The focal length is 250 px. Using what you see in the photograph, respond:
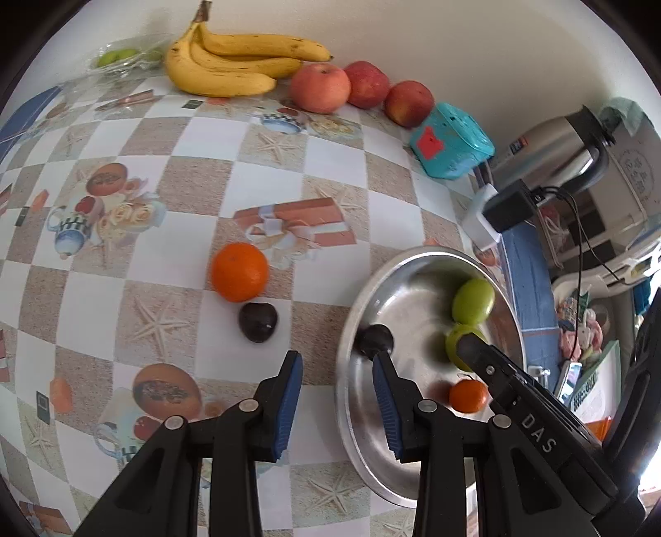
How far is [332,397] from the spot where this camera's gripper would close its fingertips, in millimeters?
60

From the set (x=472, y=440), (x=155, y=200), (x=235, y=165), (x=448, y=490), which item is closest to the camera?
(x=448, y=490)

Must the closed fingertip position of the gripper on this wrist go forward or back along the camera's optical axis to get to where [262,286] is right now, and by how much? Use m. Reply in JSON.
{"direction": "forward", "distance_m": 0.025}

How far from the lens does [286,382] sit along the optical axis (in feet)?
0.282

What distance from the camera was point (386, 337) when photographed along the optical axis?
7.04 inches

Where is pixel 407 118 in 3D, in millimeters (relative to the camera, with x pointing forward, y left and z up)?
(293, -104, 248)

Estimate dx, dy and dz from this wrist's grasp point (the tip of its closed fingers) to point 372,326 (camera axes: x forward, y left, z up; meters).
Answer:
(0.053, -0.027, 0.009)

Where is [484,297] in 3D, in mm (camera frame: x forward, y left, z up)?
(209, -140, -6)

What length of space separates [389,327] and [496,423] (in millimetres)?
144

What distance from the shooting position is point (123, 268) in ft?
0.463

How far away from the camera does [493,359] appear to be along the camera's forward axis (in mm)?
124

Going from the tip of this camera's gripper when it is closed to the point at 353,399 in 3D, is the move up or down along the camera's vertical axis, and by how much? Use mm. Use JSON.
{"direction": "down", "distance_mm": 43}

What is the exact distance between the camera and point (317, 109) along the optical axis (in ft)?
0.787

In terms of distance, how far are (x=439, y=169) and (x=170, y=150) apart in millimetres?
306

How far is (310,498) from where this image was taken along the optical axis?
0.142 m

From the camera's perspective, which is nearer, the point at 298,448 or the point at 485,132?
the point at 298,448

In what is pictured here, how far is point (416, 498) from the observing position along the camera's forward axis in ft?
0.453

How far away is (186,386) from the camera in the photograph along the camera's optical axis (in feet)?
0.457

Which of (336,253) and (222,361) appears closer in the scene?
(222,361)

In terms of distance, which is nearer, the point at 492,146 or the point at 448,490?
the point at 448,490

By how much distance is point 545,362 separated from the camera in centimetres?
29.6

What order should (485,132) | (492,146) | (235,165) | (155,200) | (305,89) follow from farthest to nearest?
(485,132) > (492,146) > (305,89) > (235,165) > (155,200)

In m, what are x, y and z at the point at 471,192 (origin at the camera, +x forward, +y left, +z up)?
(0.329, -0.210, 0.151)

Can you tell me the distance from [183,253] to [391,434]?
175 millimetres

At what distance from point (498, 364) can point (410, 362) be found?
9.2 centimetres

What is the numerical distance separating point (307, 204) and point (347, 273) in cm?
7.0

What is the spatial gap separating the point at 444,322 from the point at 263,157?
0.234 m
